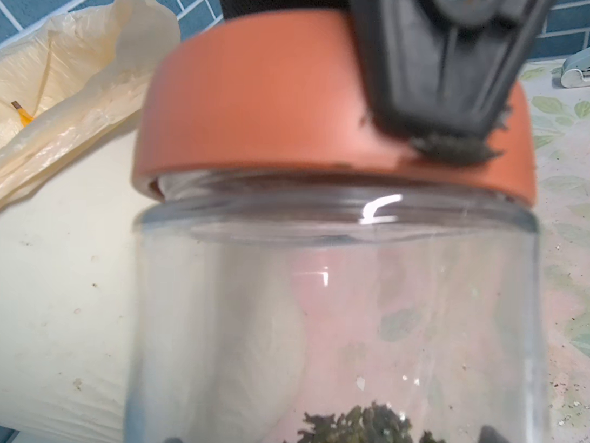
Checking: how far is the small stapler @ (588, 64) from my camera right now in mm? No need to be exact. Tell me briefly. 463 millimetres or so.
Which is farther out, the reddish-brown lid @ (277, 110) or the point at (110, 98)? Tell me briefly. My answer is the point at (110, 98).
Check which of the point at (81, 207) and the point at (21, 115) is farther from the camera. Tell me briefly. The point at (21, 115), I'd say.
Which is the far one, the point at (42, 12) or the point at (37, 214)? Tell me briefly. the point at (42, 12)
